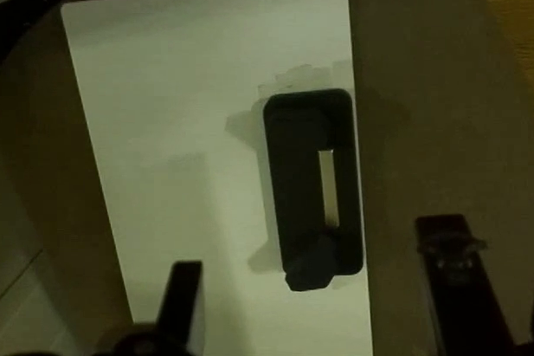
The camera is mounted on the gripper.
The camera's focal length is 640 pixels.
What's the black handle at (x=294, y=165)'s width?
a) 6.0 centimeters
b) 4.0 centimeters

a

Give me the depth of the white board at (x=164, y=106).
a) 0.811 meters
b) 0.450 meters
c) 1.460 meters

b

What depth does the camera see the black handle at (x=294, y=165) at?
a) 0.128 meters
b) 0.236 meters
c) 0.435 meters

c

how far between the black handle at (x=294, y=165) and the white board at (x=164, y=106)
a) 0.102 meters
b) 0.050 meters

a

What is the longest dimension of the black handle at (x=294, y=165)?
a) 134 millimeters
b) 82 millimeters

a

